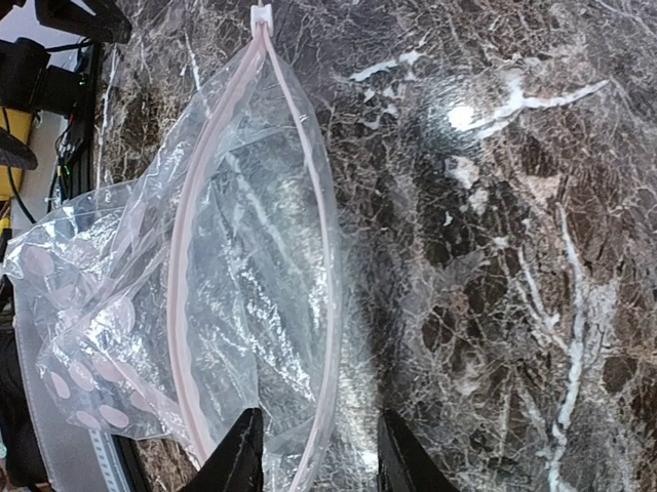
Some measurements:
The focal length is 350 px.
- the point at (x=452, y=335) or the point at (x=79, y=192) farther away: The point at (x=79, y=192)
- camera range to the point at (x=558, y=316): 0.118 m
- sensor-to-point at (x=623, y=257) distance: 0.104 m
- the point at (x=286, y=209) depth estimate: 0.185 m
